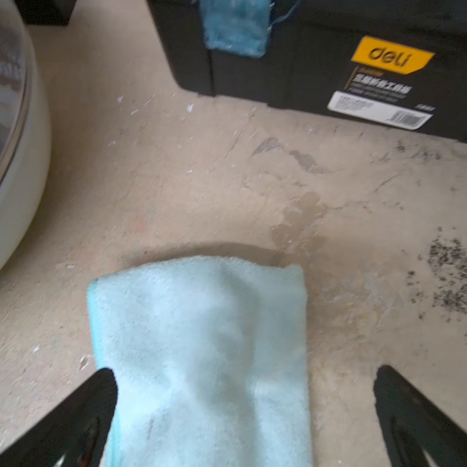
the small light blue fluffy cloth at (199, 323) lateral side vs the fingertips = Left
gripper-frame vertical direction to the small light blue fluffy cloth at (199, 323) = Down
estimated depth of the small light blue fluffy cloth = 174 mm
